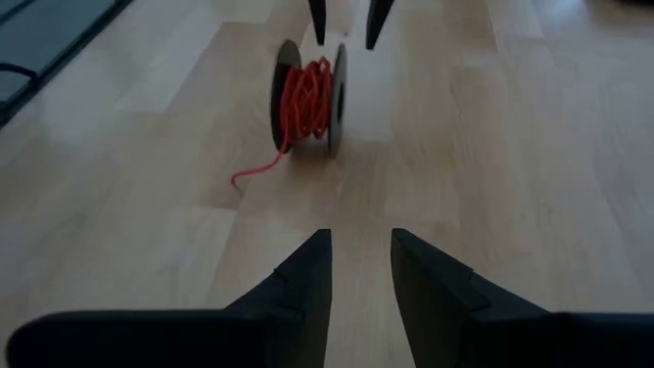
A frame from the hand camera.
Taken left-right from the claw, the small black spool at (289, 59) is located 0.034 m left.
Taken left-right from the claw, the dark round disc at (339, 77) is located 0.006 m left.
The small black spool at (289, 59) has a depth from the camera of 0.192 m.
The fingertips would come level with the dark round disc at (339, 77) after a forward move of 0.104 m.
